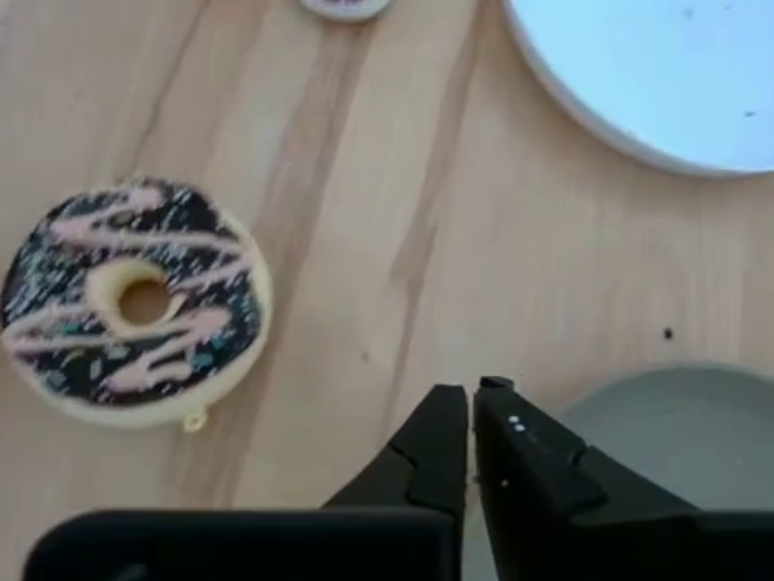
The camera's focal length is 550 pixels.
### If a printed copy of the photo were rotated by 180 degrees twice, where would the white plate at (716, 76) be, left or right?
right

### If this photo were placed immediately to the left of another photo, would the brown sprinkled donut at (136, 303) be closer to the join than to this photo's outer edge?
no

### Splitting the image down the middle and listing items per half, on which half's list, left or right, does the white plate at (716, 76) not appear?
left

